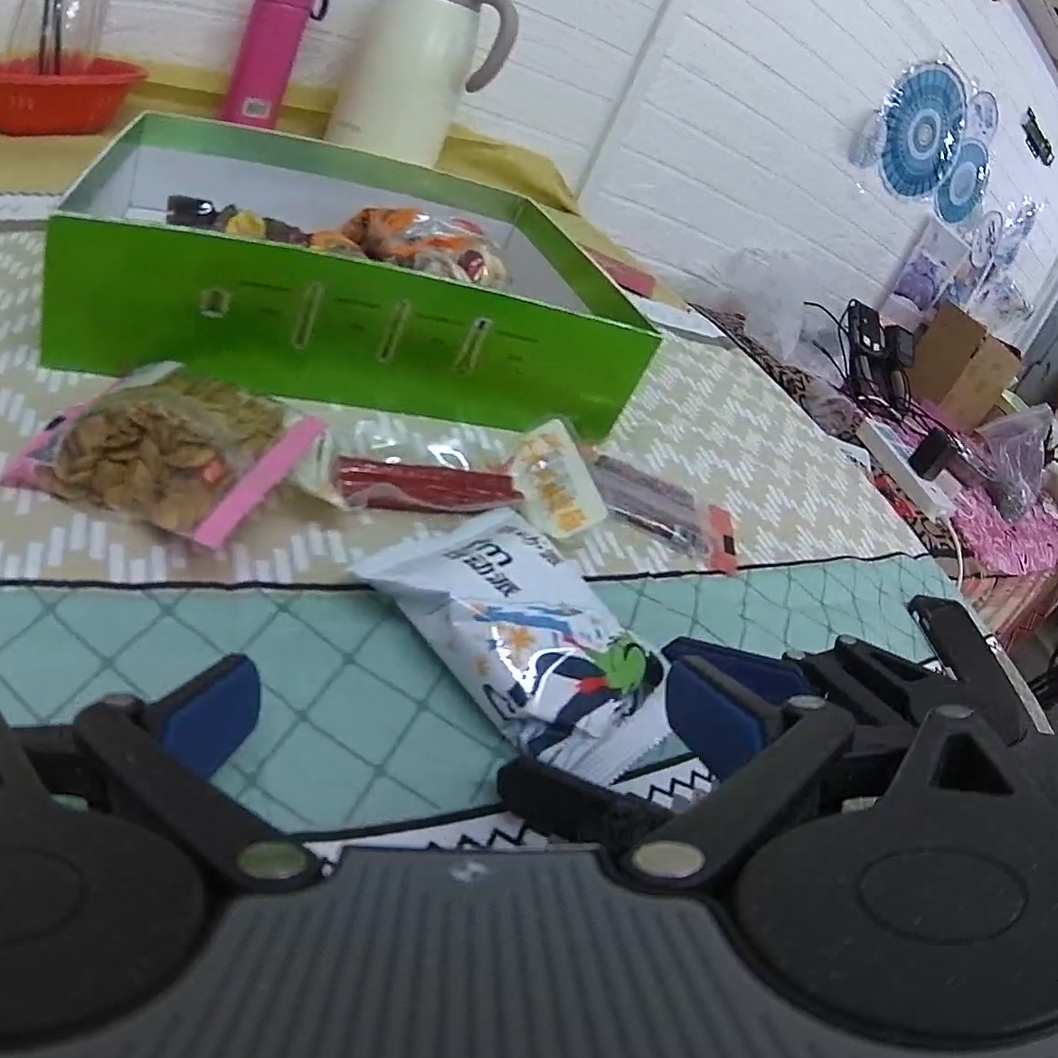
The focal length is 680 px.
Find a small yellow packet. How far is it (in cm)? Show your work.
Position in the image: (558, 483)
Opposite edges: (523, 497), (586, 466)
Span in pixels = √((586 − 523)² + (497 − 466)²) = 70 px
Real span ≈ 3.0 cm
Distance from the camera = focal length × real span / span in pixels = 680 × 3.0 / 70 = 29.1 cm
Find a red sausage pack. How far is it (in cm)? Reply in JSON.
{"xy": [418, 478], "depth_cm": 25.7}
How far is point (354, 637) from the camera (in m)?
0.201
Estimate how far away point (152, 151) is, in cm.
35.4
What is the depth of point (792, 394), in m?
0.876
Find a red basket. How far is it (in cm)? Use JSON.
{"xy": [61, 94], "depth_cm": 42.3}
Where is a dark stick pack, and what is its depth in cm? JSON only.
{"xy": [662, 510], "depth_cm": 31.1}
